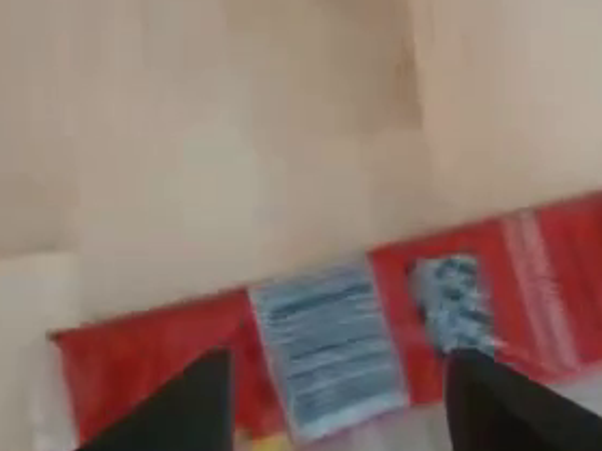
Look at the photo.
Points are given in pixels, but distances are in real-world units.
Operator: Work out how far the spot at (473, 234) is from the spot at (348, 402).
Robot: 49mm
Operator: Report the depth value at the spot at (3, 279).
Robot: 163mm
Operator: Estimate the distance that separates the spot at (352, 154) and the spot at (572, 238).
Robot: 56mm
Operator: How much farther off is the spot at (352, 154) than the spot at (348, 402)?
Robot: 26mm
